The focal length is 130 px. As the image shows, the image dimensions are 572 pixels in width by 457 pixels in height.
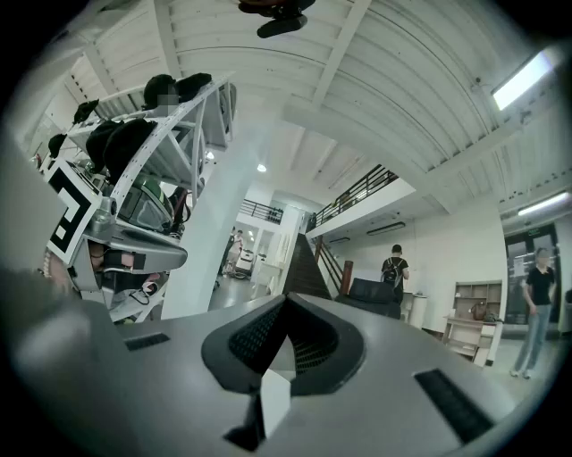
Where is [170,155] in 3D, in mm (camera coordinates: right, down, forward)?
(-629, -394, 537)

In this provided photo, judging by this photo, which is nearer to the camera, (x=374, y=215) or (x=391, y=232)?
(x=374, y=215)

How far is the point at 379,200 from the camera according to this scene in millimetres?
2447

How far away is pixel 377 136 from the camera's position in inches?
53.46

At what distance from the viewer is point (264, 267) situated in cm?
253.3

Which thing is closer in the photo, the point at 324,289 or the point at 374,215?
the point at 374,215

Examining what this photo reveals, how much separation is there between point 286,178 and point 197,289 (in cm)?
594.5

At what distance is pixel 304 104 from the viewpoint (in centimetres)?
113.0

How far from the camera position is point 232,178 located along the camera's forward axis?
776mm

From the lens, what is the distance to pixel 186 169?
2.162 ft

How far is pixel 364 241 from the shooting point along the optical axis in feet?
13.315

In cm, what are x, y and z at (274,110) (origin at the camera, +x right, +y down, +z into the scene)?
(-11.1, -108.8, 99.6)

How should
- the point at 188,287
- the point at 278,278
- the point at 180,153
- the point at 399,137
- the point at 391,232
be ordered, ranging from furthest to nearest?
the point at 391,232
the point at 278,278
the point at 399,137
the point at 188,287
the point at 180,153

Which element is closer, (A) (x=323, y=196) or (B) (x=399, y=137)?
(B) (x=399, y=137)

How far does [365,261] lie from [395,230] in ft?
4.283

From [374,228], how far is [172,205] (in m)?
4.350

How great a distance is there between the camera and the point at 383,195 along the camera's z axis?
234.4 cm

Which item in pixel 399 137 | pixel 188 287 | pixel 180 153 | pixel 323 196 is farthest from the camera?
pixel 323 196

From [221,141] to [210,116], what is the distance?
0.754ft

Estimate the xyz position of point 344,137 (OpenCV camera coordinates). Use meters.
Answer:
(0.692, -1.093, 1.365)

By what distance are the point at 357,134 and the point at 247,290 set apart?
3.543 metres

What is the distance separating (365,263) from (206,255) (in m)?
4.312

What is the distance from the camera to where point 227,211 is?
0.740 metres
